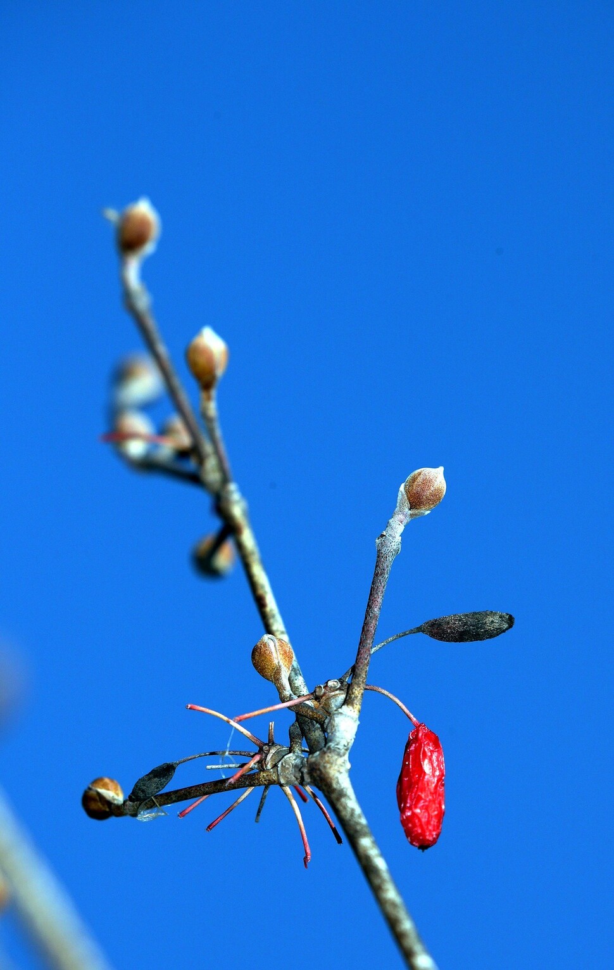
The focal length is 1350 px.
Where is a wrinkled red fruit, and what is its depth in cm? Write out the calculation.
Pixel: (421, 787)
Endpoints: (421, 848), (422, 725)
Size in the image = √((422 - 421)² + (848 - 725)²) = 123 px
Real size ≈ 1.5 cm
Distance from the camera = focal length · real size / size in the image = 1350 · 1.5 / 123 = 16.5 cm
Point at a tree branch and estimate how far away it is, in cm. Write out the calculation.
Pixel: (376, 600)
Endpoints: (350, 709), (401, 486)
Size in the image = √((401 - 350)² + (709 - 486)²) = 229 px
Real size ≈ 2.7 cm
Distance from the camera = focal length · real size / size in the image = 1350 · 2.7 / 229 = 15.9 cm
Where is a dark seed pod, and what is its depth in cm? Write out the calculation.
Pixel: (468, 626)
Endpoints: (419, 630), (513, 622)
Size in the image = √((513 - 419)² + (630 - 622)²) = 94 px
Real size ≈ 1.2 cm
Distance from the camera = focal length · real size / size in the image = 1350 · 1.2 / 94 = 17.2 cm
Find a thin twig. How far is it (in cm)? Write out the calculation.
Pixel: (217, 488)
Endpoints: (124, 259), (321, 744)
Size in the image = √((321 - 124)² + (744 - 259)²) = 523 px
Real size ≈ 5.7 cm
Distance from the camera = focal length · real size / size in the image = 1350 · 5.7 / 523 = 14.7 cm
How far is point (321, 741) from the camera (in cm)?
15.8
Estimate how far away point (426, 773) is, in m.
0.171
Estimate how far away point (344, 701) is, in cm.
15.8
